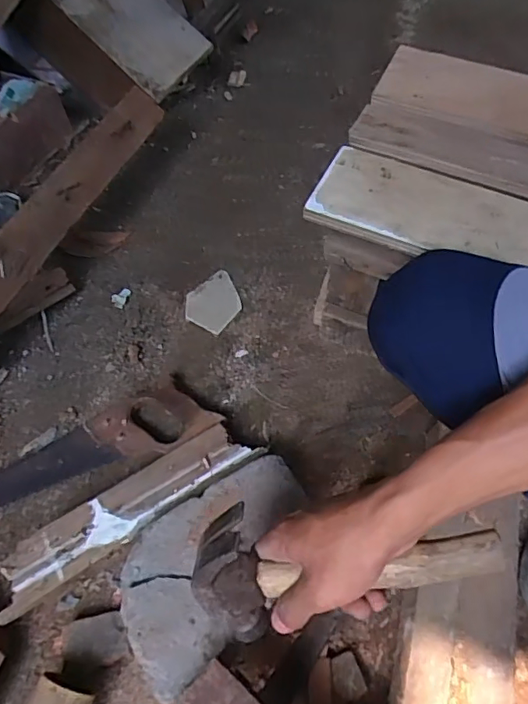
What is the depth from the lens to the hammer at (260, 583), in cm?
36.4
